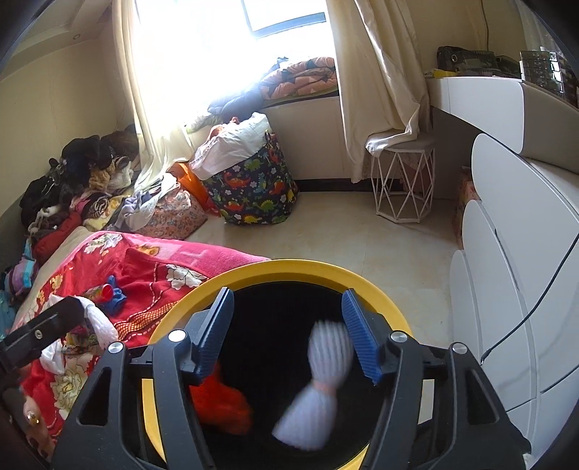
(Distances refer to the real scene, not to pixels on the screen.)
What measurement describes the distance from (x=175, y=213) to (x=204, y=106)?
1.052 meters

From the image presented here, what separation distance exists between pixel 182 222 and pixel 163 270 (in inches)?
47.62

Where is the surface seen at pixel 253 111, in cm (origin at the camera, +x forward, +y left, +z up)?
(122.2, 21.8, 78.7)

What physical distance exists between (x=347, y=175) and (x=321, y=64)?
737mm

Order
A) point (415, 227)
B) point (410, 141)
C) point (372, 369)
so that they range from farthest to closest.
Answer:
point (415, 227), point (410, 141), point (372, 369)

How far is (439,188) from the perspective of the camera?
105.2 cm

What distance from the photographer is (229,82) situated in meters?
1.423

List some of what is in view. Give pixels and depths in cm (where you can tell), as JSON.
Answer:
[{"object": "white dresser", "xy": [507, 289]}, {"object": "yellow-rimmed black bin", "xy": [290, 271], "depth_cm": 26.3}, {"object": "red wrapper", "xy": [221, 405]}, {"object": "blue scrap", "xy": [116, 295], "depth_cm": 29.0}, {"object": "red floral blanket", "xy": [152, 268], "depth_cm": 33.9}, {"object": "dinosaur-print laundry basket", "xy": [253, 188], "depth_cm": 115.7}]

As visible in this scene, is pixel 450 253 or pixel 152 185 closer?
pixel 450 253

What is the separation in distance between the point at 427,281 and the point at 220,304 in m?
0.890

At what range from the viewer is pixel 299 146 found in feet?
4.410

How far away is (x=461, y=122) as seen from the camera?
78.6cm

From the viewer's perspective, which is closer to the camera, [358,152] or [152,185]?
[358,152]

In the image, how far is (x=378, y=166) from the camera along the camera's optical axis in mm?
1048

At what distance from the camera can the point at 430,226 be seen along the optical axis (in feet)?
3.214

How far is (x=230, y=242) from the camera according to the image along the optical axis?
4.249ft

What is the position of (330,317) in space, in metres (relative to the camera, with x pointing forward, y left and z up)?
(0.252, -0.052, -0.096)

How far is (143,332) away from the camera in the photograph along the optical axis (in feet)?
0.795
